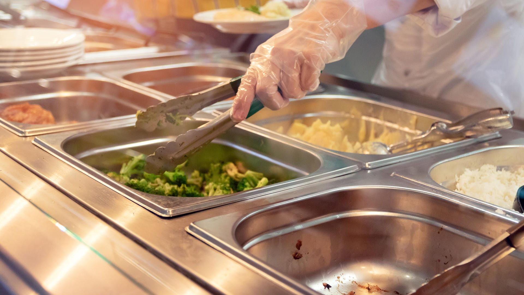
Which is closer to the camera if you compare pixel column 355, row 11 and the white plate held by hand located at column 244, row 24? pixel column 355, row 11
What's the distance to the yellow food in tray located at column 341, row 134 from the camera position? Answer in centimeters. 102.6
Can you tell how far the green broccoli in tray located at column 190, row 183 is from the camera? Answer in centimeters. 87.3
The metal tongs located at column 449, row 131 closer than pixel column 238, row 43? Yes.
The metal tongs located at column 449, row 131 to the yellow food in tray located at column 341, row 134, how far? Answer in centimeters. 18.4
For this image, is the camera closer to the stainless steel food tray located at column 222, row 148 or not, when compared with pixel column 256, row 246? No.
